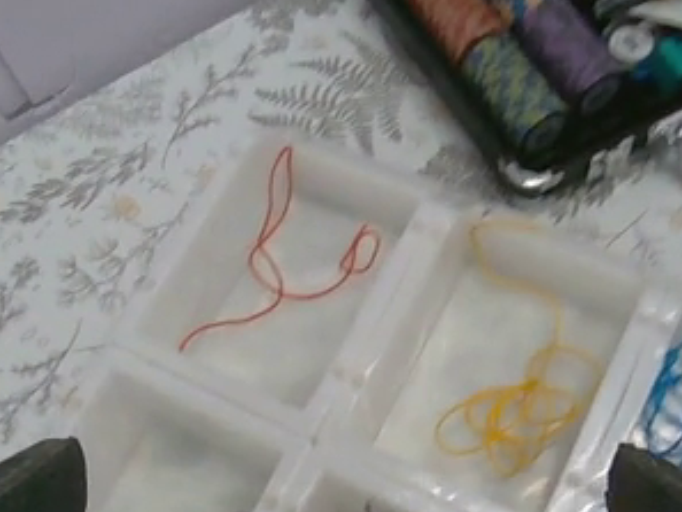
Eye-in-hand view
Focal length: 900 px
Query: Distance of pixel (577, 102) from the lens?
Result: 0.549 meters
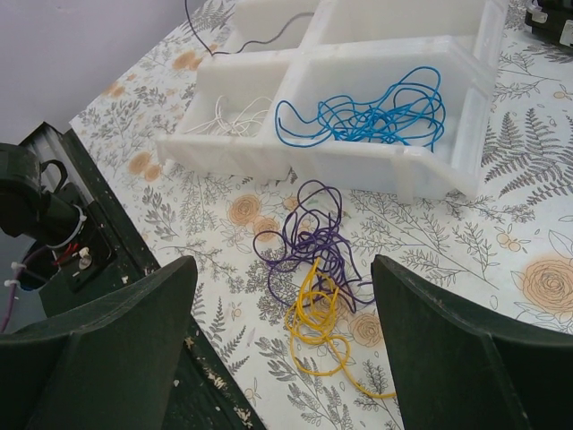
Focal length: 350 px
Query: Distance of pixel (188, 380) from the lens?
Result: 0.329 meters
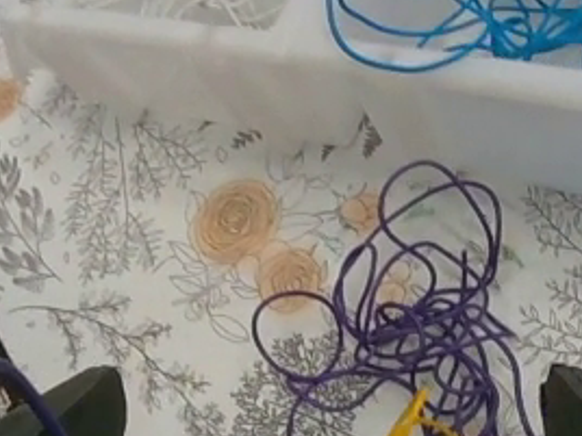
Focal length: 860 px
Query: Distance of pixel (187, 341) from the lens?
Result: 0.342 meters
